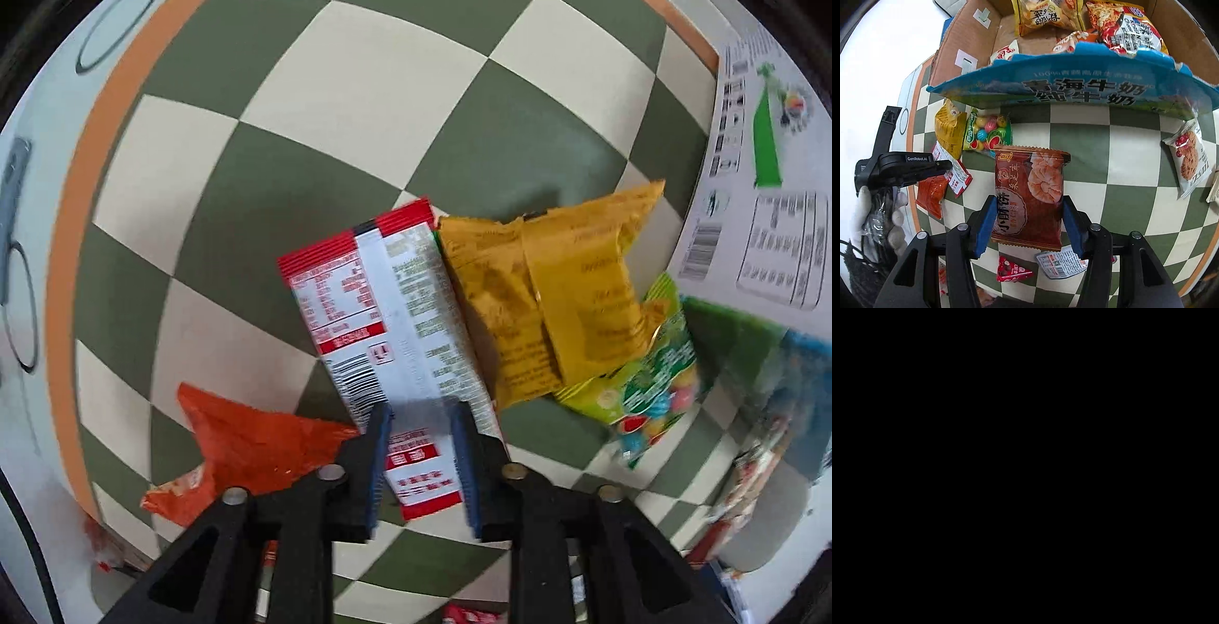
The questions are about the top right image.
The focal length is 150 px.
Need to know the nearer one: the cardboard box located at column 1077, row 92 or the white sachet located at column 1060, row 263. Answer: The cardboard box is closer.
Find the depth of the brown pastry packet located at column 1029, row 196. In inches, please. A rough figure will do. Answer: Somewhere near 4 inches.
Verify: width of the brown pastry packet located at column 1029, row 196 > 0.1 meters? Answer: no
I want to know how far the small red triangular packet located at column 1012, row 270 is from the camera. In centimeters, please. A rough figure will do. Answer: Roughly 20 centimeters.
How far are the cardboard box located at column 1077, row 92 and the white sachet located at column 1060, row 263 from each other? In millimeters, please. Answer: I get 233 millimeters.
